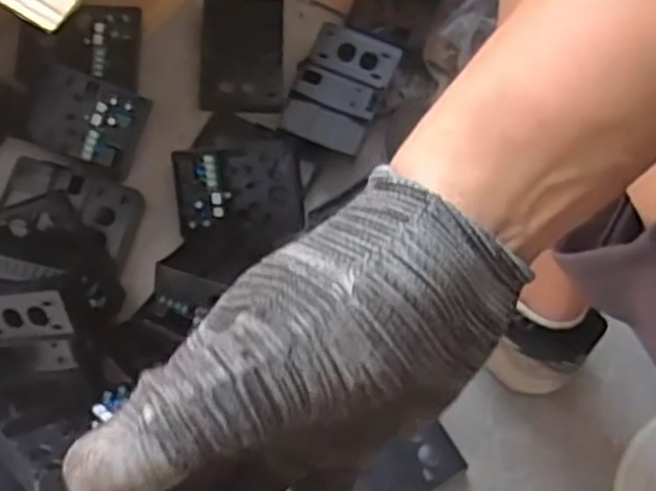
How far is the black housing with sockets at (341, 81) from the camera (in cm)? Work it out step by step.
Endpoints: (363, 32), (311, 143)
Real size ≈ 12.6 cm
Apparent size = √((363 - 311)² + (143 - 32)²) = 123 px
Focal length ≈ 760 px
Distance = focal length × real size / apparent size = 760 × 12.6 / 123 = 77.9 cm
